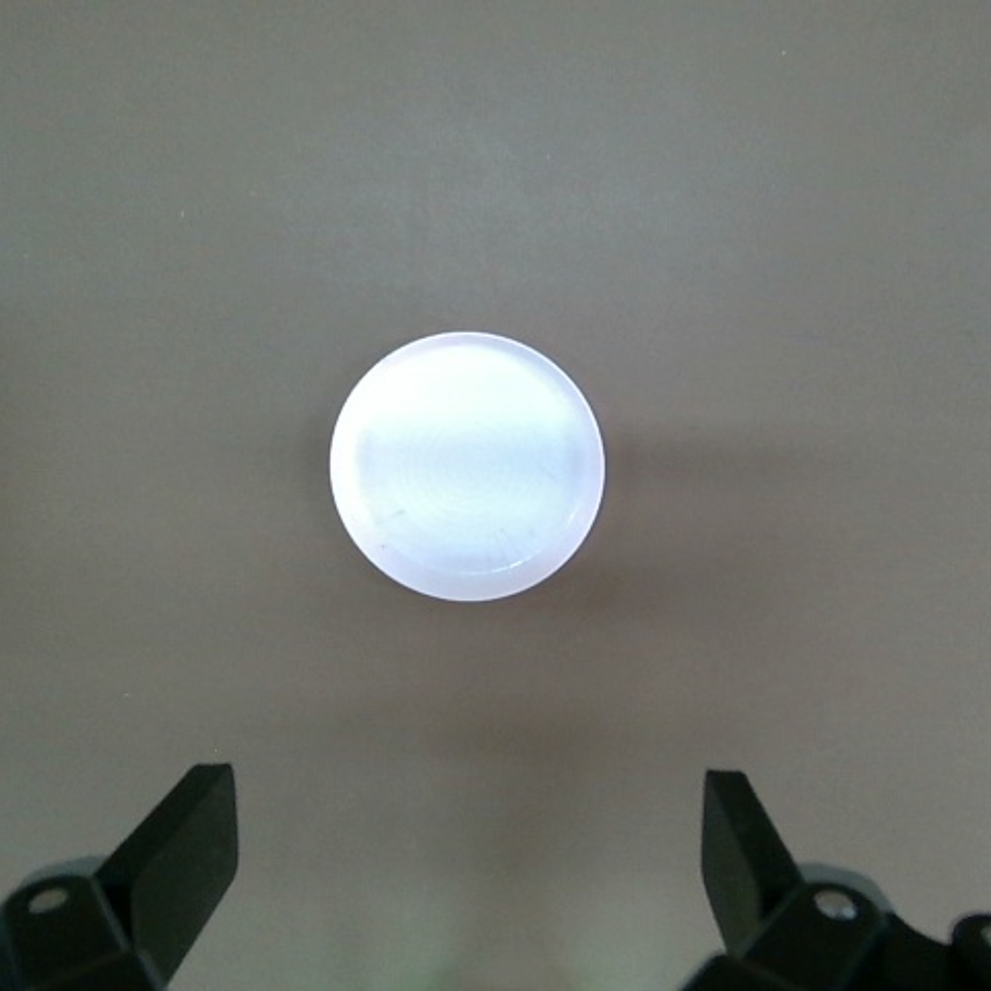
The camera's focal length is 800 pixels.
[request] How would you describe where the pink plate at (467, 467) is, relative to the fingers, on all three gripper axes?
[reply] left 0.028 m, up 0.036 m, forward 0.397 m
